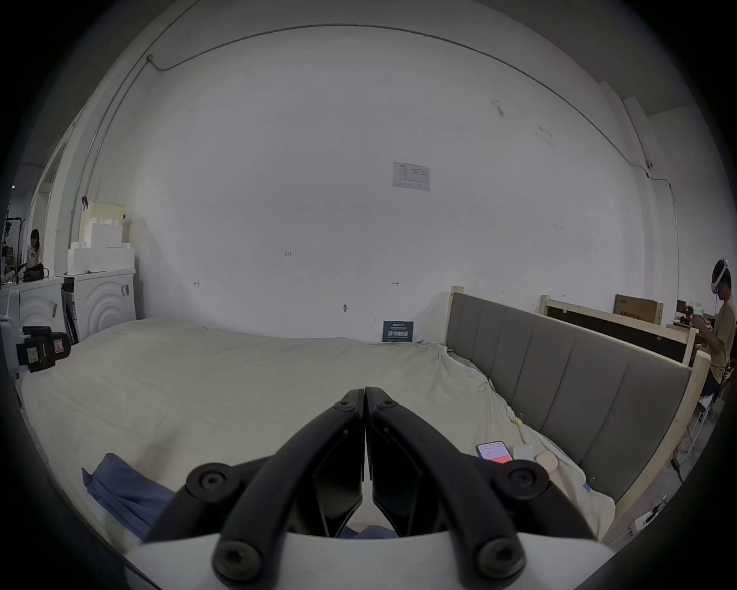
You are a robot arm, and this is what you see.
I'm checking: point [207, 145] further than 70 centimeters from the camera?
Yes
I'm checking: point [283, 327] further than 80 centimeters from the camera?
Yes
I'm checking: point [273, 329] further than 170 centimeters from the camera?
No
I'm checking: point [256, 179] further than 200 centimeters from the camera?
No
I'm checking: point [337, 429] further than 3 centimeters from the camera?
Yes
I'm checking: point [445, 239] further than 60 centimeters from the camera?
Yes
